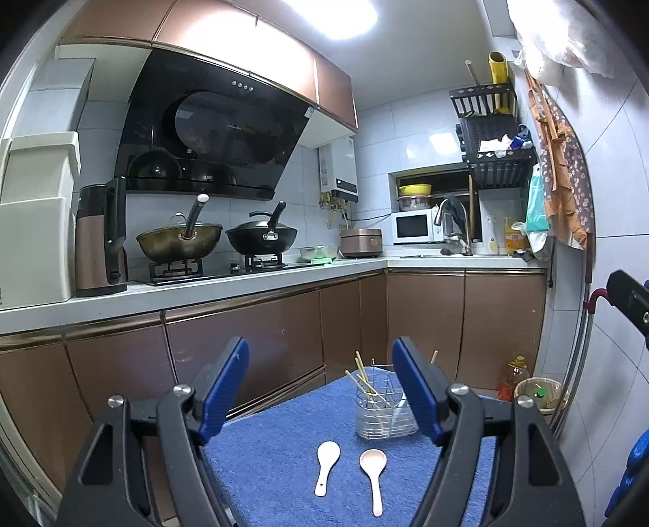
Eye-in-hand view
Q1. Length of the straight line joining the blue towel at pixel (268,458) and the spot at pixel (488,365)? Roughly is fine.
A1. 117 cm

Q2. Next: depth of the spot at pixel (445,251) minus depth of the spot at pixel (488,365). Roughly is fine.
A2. 55 cm

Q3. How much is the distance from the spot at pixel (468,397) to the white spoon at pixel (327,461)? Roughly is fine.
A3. 44 cm

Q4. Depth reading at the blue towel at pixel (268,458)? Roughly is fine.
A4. 39 cm

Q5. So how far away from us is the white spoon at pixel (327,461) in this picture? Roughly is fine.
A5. 37 cm

